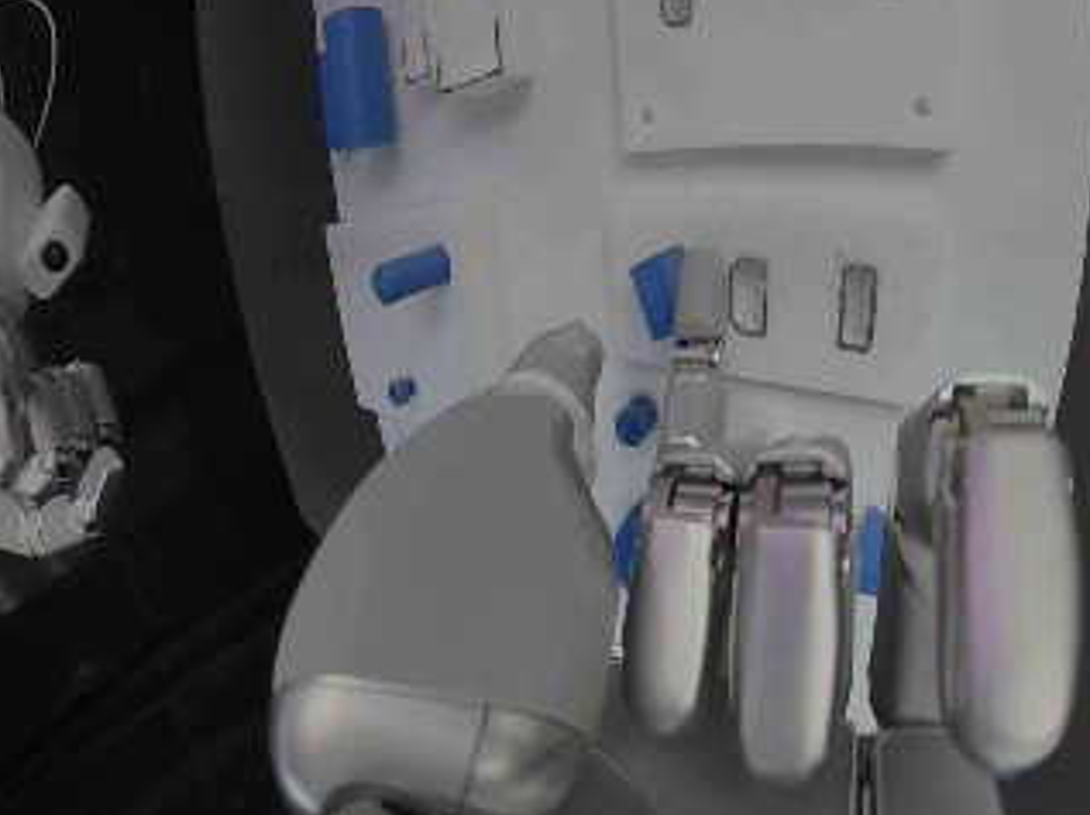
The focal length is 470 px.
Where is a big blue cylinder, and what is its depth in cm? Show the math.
Location: (359, 104)
Opposite edges: (348, 8), (361, 145)
Size in pixels = √((361 − 348)² + (145 − 8)²) = 138 px
True size ≈ 5.9 cm
Distance = focal length × true size / size in pixels = 470 × 5.9 / 138 = 20.1 cm
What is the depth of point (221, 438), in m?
0.662
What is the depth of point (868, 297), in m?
0.132
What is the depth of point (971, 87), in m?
0.103
